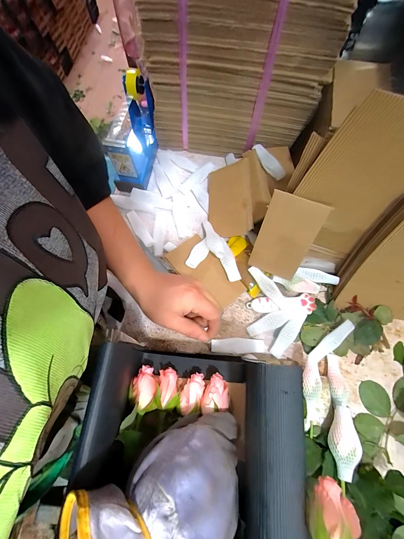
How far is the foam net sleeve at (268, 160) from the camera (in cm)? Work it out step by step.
Edge pixels: (254, 145), (282, 178)
True span ≈ 8.2 cm
Span in pixels = √((282 - 254)² + (178 - 145)²) = 43 px
Focal length ≈ 240 px
Depth = focal length · true span / span in pixels = 240 · 8.2 / 43 = 45.8 cm
